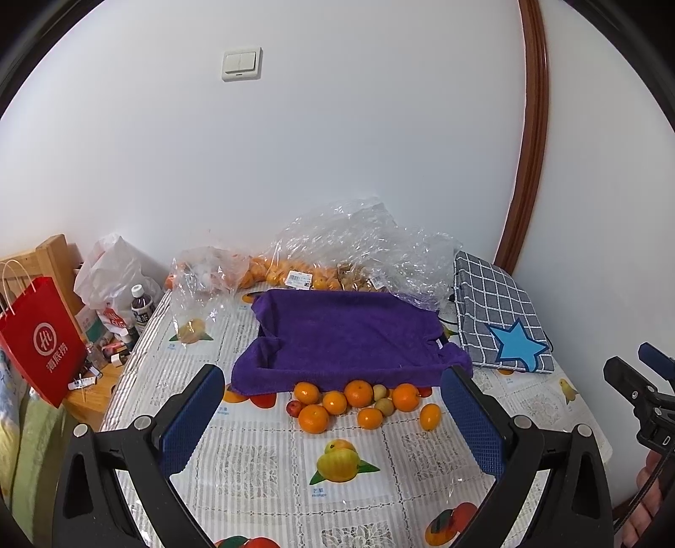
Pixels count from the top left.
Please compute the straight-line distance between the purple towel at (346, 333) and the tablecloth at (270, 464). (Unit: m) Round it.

0.27 metres

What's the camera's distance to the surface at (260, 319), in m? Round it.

0.43 metres

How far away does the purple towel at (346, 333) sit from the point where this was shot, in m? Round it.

0.47 metres

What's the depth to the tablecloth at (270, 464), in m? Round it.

0.26 metres

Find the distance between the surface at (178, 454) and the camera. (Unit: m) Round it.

0.06 metres

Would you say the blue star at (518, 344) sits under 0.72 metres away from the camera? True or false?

True

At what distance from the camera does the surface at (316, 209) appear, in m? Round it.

0.61 metres

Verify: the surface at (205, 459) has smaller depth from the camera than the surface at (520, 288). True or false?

True

